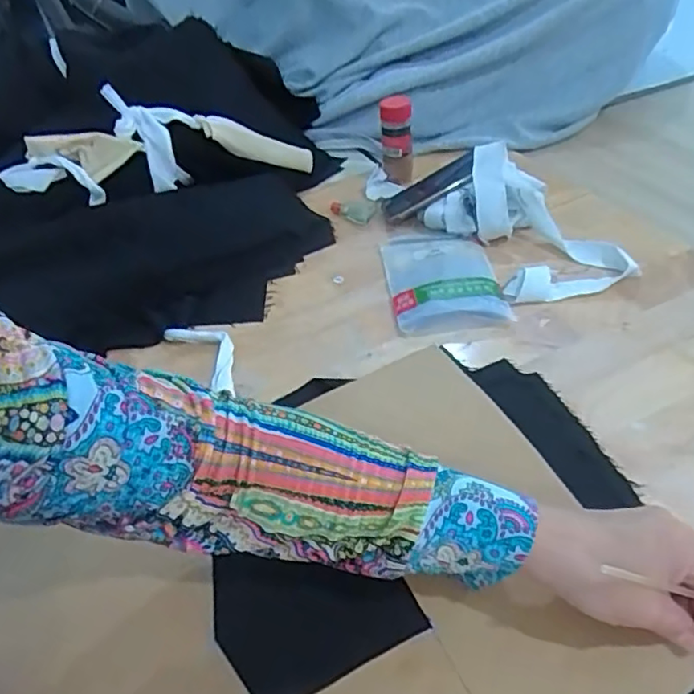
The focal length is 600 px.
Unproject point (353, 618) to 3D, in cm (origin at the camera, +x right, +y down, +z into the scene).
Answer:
(0.4, 17.1, 37.6)

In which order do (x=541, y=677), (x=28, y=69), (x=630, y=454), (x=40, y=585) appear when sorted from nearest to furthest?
(x=541, y=677) < (x=40, y=585) < (x=630, y=454) < (x=28, y=69)

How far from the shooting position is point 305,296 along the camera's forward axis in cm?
66.3

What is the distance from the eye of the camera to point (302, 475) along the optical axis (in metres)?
0.35

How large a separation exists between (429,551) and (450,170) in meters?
0.59

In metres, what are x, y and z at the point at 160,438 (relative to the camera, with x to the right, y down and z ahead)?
(-0.100, 0.049, 0.320)

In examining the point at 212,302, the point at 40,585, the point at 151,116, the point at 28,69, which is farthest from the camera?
the point at 28,69

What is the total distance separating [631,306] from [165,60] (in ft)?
2.55

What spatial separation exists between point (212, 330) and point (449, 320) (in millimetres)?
243

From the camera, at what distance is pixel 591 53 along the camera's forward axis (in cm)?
92.0

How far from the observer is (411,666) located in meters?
0.36

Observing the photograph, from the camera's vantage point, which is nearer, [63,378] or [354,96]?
[63,378]

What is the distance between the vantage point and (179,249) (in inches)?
28.52

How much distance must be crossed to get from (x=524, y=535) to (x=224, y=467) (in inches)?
6.81

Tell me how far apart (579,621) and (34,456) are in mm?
323

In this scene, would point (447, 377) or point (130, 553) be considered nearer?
point (130, 553)

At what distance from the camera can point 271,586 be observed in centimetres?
39.2

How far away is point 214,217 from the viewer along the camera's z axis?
74.9 cm

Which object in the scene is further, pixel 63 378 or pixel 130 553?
pixel 130 553

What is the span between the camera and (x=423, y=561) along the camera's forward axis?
34.9cm

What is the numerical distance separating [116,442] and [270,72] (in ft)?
2.47

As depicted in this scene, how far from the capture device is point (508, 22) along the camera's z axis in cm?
89.8

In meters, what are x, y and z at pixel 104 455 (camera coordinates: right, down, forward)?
(-0.121, 0.054, 0.299)
